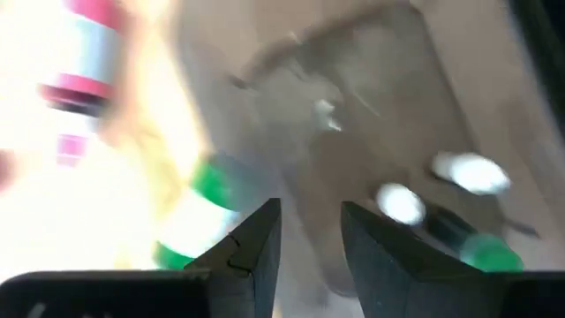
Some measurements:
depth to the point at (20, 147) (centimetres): 21.7
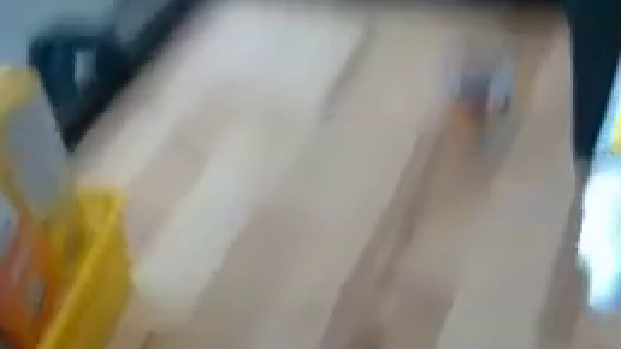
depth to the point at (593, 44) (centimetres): 15.9
